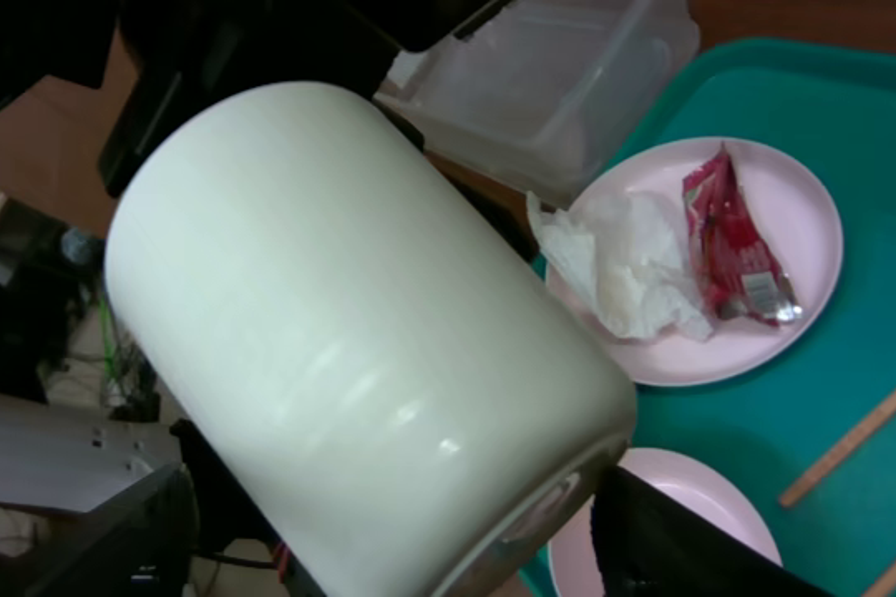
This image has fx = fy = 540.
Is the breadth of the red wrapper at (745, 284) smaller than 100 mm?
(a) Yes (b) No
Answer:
(a) Yes
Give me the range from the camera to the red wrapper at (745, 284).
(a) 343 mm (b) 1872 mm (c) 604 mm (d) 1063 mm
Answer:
(a) 343 mm
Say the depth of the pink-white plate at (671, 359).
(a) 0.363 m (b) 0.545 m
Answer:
(a) 0.363 m
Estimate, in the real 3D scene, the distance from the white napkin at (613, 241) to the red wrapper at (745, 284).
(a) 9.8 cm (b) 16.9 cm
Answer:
(a) 9.8 cm
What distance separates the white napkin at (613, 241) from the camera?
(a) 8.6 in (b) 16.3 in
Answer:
(b) 16.3 in
